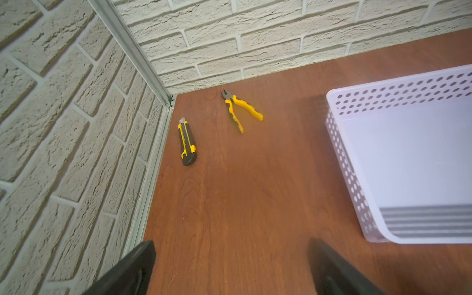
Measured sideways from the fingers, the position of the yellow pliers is 0.8 centimetres to the left.
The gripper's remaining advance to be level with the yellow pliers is 44.5 centimetres.
